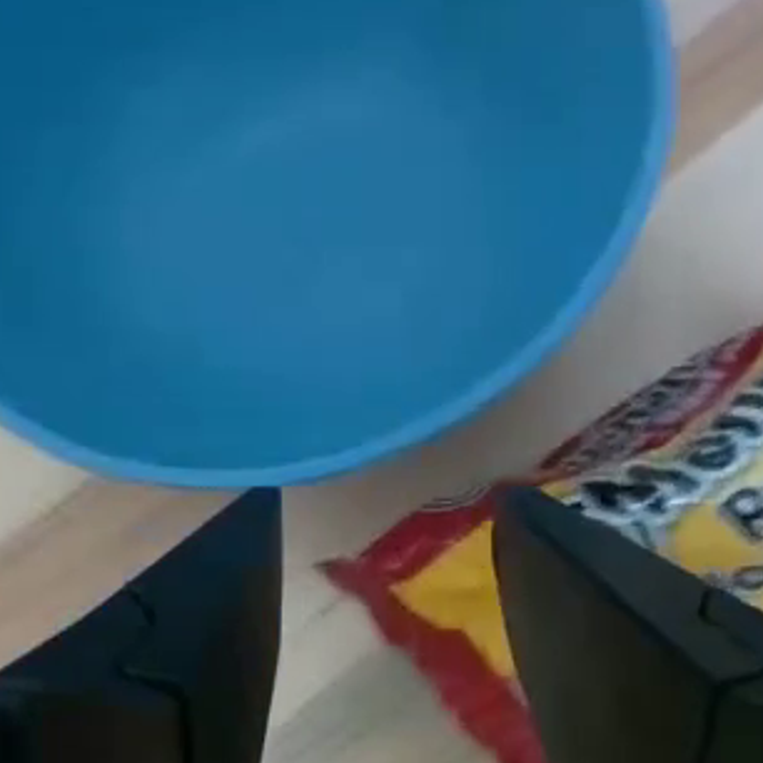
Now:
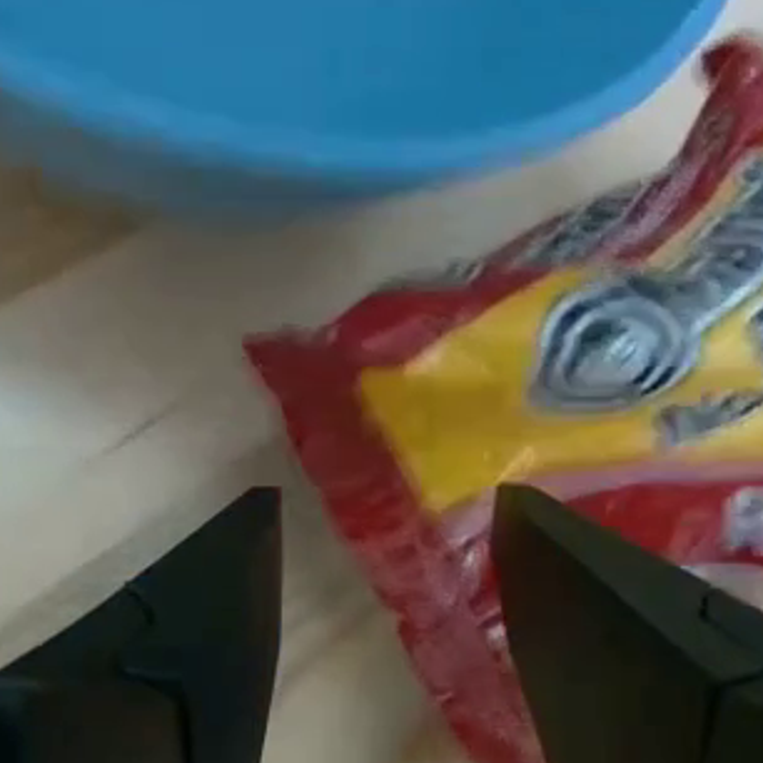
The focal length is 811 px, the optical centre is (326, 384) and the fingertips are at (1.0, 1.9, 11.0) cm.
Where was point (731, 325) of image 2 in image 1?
[703, 510]
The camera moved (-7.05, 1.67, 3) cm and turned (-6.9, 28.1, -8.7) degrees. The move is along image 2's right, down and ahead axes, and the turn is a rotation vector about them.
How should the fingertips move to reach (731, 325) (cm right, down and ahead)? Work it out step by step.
Same point in image 1: (703, 510)
Lens distortion: small
With the camera's turn undone = (703, 510) rotated by (6.9, -28.1, 8.7) degrees = (267, 424)
Parallax in x = 267 - 731 = -464 px
Pixels from centre = 267 - 326 = -59 px
Depth = (focal length * move right - pixels from centre * move ahead) / parallax = (811 * (-7.05) - (-59) * 3) / (-464) = (-5717.55 - (-177)) / (-464) = -5540.55 / (-464) = 11.9 cm
Right of the camera = (x - centre x) * depth / focal length = (731 - 326) * 11.9 / 811 = 5.9 cm
Down from the camera = (y - centre y) * depth / focal length = (325 - 384) * 11.9 / 811 = -0.9 cm
Offset = (right, down, depth) - fingertips = (5.9, -0.9, 11.9) - (1.0, 1.9, 11.0) = (4.9, -2.8, 0.9) cm
Is that point where the fingertips would close? no
